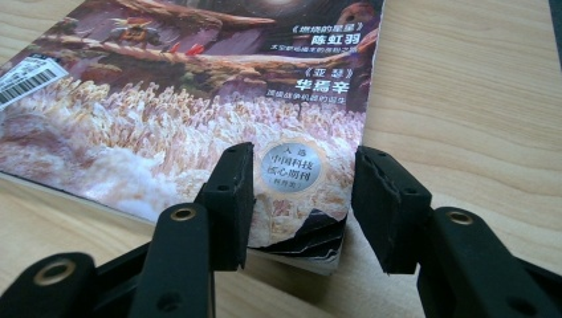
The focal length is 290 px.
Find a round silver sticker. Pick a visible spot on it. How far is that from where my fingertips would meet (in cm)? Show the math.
Where the fingertips would meet: pixel (303, 175), depth ≈ 11.2 cm
Round silver sticker: pixel (292, 167), depth ≈ 10.2 cm
Forward = object depth - fingertip depth = 10.2 - 11.2 = -1.0 cm
Right of the fingertips ≈ -0.5 cm
Down from the fingertips ≈ -0.3 cm
Total distance = √(forward² + right² + down²) = √((-1.0)² + (-0.5)² + (-0.3)²) = 1.2 cm
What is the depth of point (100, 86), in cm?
14.3
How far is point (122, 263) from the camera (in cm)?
6.2
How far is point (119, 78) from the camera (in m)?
0.15
